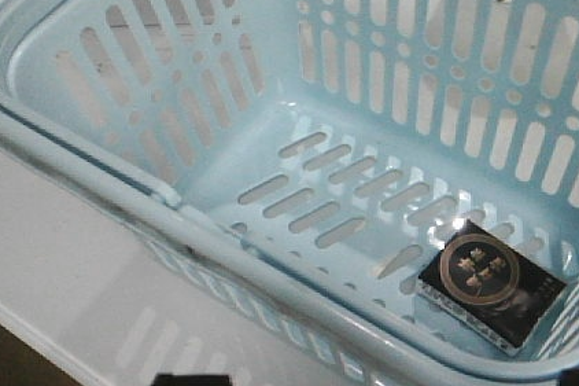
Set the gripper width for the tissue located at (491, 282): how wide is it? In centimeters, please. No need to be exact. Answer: 7 cm.
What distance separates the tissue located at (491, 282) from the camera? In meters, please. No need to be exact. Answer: 0.40 m.
